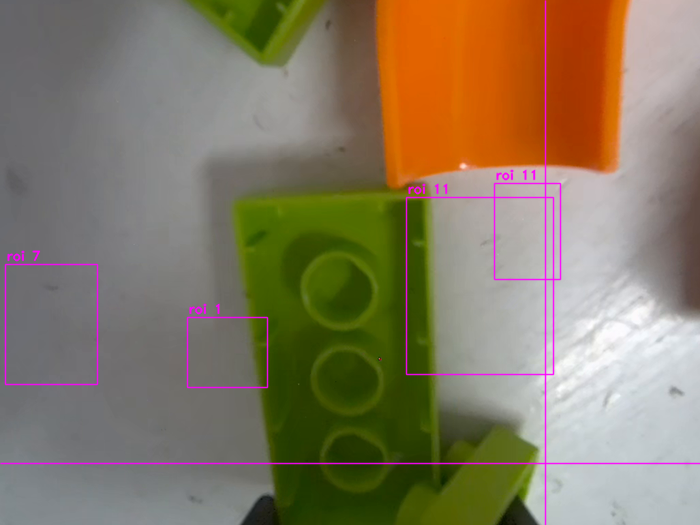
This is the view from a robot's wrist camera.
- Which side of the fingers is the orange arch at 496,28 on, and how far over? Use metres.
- right 0.017 m
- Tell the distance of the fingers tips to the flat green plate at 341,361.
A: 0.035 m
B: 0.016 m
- A
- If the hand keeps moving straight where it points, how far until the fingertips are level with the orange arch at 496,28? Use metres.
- 0.012 m
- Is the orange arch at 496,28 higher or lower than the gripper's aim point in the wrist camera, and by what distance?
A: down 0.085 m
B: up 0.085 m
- B
